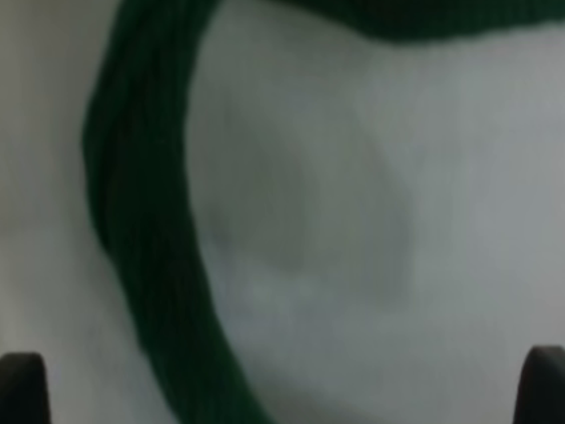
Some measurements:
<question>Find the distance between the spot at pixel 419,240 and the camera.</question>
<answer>187 mm</answer>
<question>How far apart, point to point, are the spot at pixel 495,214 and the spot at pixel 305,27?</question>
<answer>61 mm</answer>
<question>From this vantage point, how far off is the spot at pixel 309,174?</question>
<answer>180 mm</answer>
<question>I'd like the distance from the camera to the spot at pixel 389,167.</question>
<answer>181 mm</answer>
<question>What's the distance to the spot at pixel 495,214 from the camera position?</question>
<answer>186 mm</answer>
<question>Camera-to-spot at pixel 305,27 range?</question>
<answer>170 mm</answer>
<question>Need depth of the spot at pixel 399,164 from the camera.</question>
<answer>181 mm</answer>
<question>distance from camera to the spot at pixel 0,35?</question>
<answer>167 mm</answer>
